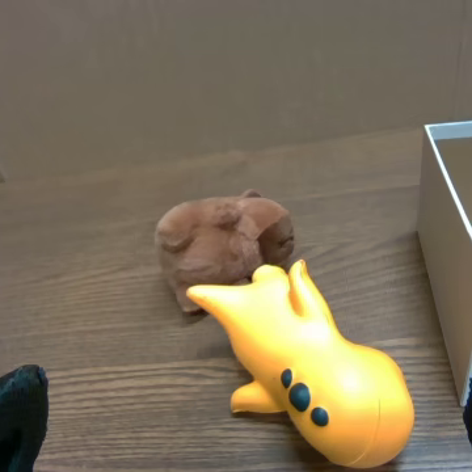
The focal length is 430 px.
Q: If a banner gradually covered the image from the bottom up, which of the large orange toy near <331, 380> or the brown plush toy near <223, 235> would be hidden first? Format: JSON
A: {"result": "the large orange toy"}
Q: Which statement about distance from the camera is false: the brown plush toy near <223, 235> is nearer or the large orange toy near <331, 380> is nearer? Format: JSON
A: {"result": "the brown plush toy is nearer"}
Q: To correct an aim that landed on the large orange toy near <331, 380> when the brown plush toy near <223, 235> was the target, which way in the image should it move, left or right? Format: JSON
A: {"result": "left"}
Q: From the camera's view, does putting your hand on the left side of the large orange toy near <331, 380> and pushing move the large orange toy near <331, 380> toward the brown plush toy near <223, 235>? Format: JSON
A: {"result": "no"}
